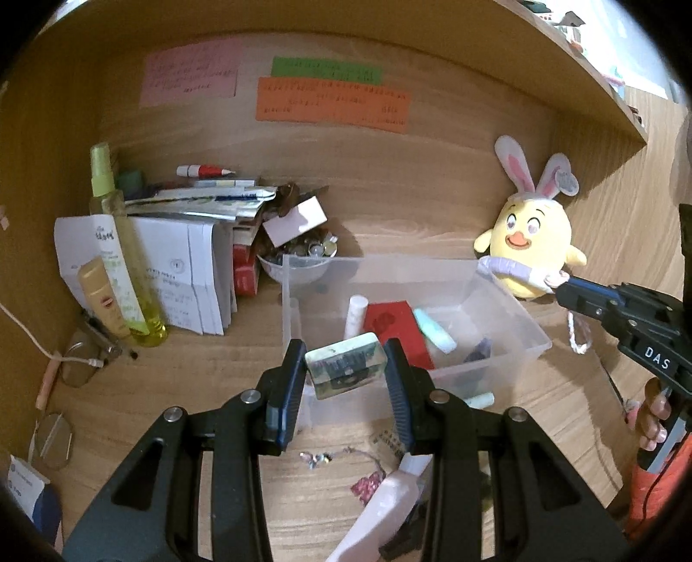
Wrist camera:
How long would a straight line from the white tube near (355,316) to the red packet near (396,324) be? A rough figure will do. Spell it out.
nine centimetres
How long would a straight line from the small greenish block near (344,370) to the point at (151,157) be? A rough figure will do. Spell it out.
thirty-nine centimetres
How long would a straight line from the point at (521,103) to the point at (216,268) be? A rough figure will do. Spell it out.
fifty-three centimetres
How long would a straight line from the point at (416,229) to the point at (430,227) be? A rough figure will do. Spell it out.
three centimetres
